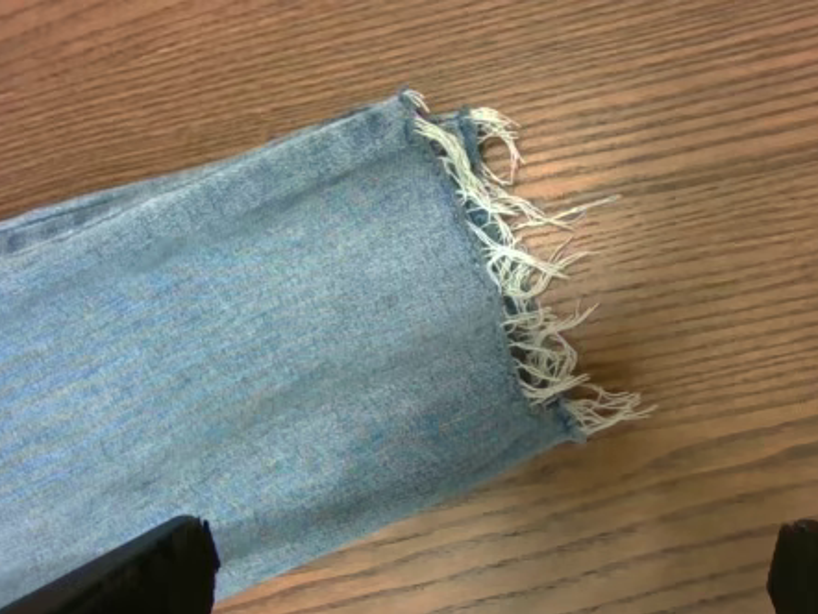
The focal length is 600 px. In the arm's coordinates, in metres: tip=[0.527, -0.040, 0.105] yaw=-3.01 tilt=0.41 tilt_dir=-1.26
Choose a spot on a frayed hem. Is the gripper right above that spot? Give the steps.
Frayed hem: pixel (598, 407)
Where the gripper would land: (518, 426)
Offset right in the image ~ 0.026 m
Offset up in the image ~ 0.007 m
Image right, in the arm's axes = (cos(yaw), sin(yaw)) = (cos(-3.01), sin(-3.01)) = (-0.991, -0.131)
Image up, in the arm's axes = (-sin(yaw), cos(yaw)) = (0.131, -0.991)
Move = offset right * image right + offset up * image up = 0.026 * (-0.991, -0.131) + 0.007 * (0.131, -0.991) = (-0.025, -0.010) m
Target = tip + move = (0.527, -0.040) + (-0.025, -0.010) = (0.502, -0.050) m
Length of the move = sqrt((-0.025)**2 + (-0.010)**2) = 0.027 m
Lined up (within 0.02 m)? 0.027 >= 0.02, so no
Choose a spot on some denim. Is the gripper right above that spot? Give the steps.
Denim: pixel (208, 348)
Where the gripper would land: (518, 426)
Offset right in the image ~ -0.111 m
Offset up in the image ~ 0.025 m
Image right, in the arm's axes = (cos(yaw), sin(yaw)) = (cos(-3.01), sin(-3.01)) = (-0.991, -0.131)
Image up, in the arm's axes = (-sin(yaw), cos(yaw)) = (0.131, -0.991)
Move = offset right * image right + offset up * image up = -0.111 * (-0.991, -0.131) + 0.025 * (0.131, -0.991) = (0.113, -0.010) m
Target = tip + move = (0.527, -0.040) + (0.113, -0.010) = (0.640, -0.050) m
Length of the move = sqrt(0.113**2 + (-0.010)**2) = 0.113 m
Lined up (within 0.02 m)? 0.113 >= 0.02, so no
